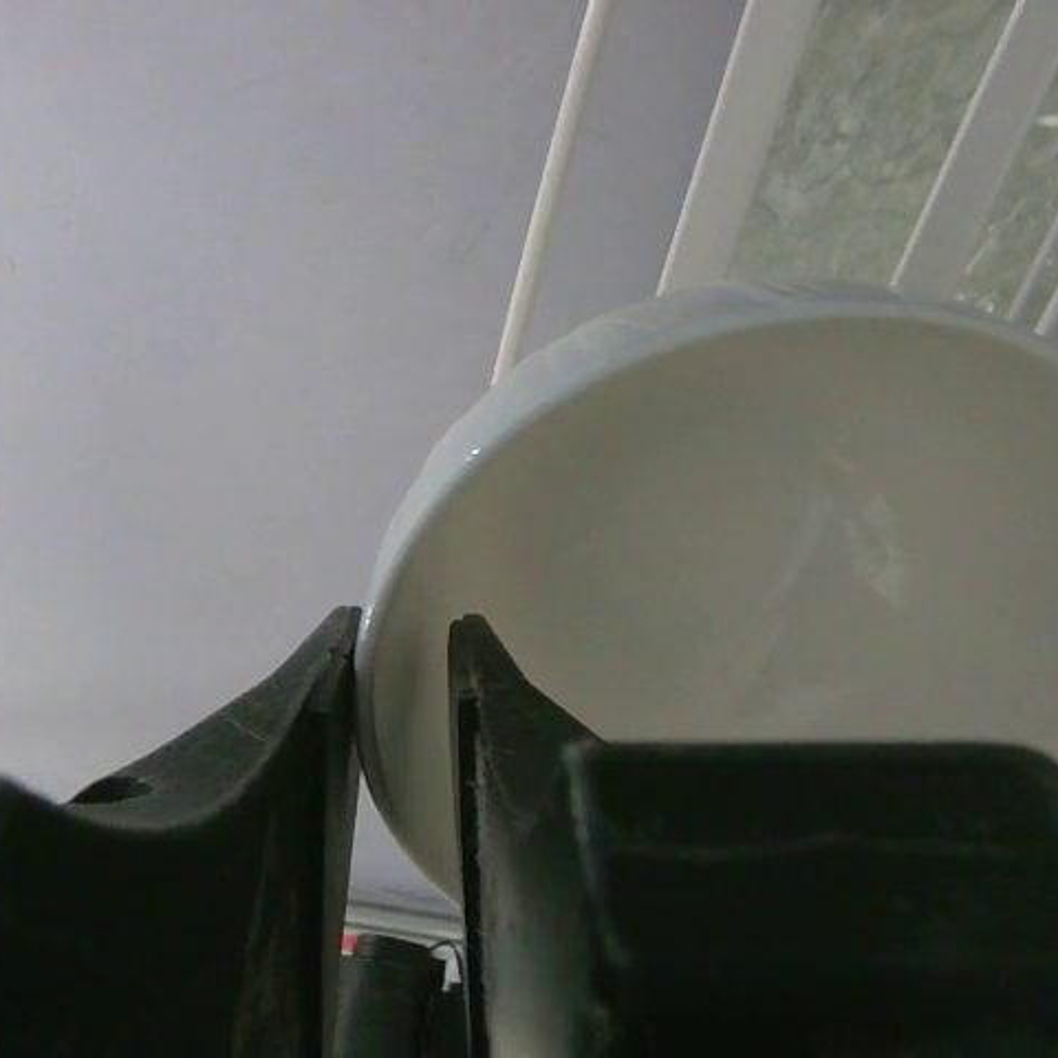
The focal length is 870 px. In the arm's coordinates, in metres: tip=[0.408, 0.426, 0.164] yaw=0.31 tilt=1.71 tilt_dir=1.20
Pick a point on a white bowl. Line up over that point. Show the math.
White bowl: at (748, 512)
Where the gripper would land: (1019, 753)
Offset right in the picture ≈ 0.030 m (measured in the arm's xy plane; from this camera angle, the point appears left of the landing spot)
Offset up in the picture ≈ 0.011 m
Picture right, in the arm's axes = (cos(yaw), sin(yaw)) = (cos(0.31), sin(0.31)) = (0.952, 0.305)
Picture up, in the arm's axes = (-sin(yaw), cos(yaw)) = (-0.305, 0.952)
Move = offset right * picture right + offset up * picture up = 0.030 * (0.952, 0.305) + 0.011 * (-0.305, 0.952) = (0.025, 0.020) m
Goal = tip + move = (0.408, 0.426) + (0.025, 0.020) = (0.433, 0.446) m
Distance to move = sqrt(0.025^2 + 0.020^2) = 0.032 m
Lined up to begin with (within 0.02 m)? 0.032 >= 0.02, so no
